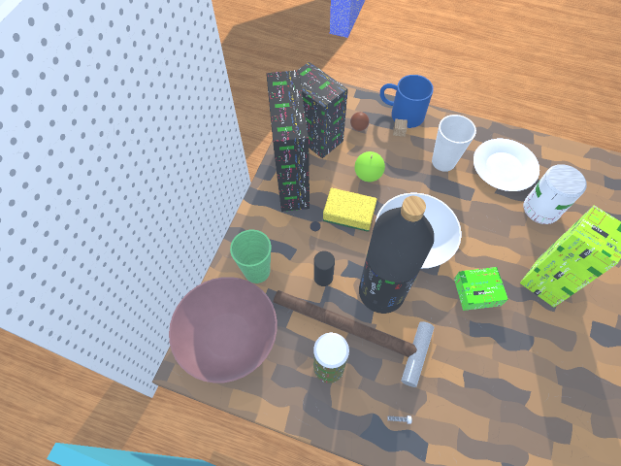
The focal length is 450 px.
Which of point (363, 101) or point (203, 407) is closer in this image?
point (363, 101)

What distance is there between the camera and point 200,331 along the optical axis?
2.690 feet

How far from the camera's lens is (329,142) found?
978 millimetres

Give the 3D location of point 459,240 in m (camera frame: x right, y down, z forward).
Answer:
(0.279, 0.014, 0.851)

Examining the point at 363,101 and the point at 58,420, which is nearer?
the point at 363,101

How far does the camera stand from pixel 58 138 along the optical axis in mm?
728

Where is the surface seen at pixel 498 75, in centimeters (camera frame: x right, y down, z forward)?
(85.1, -71.5, 205.8)

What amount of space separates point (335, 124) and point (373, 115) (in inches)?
6.33

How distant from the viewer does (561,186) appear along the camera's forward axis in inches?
32.94

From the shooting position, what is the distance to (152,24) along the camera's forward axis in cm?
87.1

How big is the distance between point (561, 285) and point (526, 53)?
5.656 ft

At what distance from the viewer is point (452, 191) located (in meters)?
0.964

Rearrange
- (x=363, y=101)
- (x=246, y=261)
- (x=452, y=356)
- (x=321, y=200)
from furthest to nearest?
(x=363, y=101) → (x=321, y=200) → (x=246, y=261) → (x=452, y=356)

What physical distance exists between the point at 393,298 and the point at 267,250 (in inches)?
9.49

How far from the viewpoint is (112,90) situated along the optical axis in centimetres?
81.6

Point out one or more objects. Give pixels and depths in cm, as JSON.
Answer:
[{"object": "bottle", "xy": [395, 255], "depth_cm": 63.2}, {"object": "ball", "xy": [359, 121], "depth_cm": 100.7}, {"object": "cup", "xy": [450, 149], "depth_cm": 91.0}, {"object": "can", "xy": [554, 193], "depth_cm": 84.0}]

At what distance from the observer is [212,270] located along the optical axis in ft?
2.894

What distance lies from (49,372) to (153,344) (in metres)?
0.429
